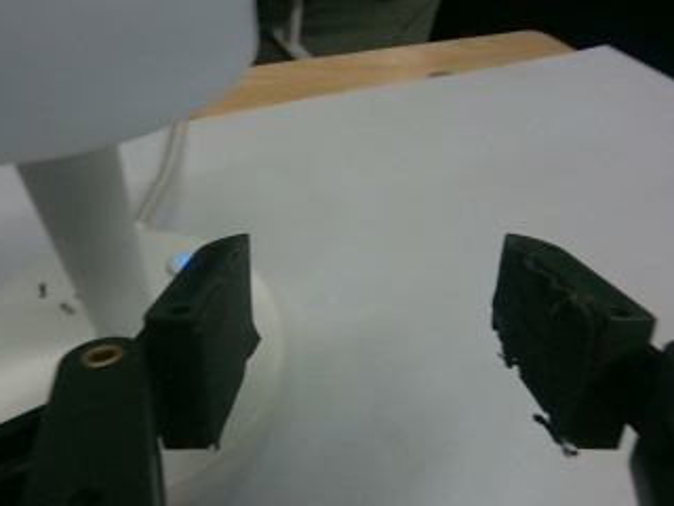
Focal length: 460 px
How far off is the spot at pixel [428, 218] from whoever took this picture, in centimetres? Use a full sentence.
The distance between the lens and the spot at pixel [428, 218] is 28.9 centimetres.
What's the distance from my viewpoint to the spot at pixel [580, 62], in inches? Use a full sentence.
The spot at pixel [580, 62] has a depth from the camera of 20.1 inches.
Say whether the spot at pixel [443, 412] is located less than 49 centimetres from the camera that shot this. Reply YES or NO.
YES.
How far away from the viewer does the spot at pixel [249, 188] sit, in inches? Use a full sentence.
From where the picture was taken, the spot at pixel [249, 188] is about 11.0 inches away.
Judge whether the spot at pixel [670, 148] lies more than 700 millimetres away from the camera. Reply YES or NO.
NO.
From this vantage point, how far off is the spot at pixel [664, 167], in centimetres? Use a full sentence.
The camera sees the spot at pixel [664, 167] at a depth of 38.2 centimetres.
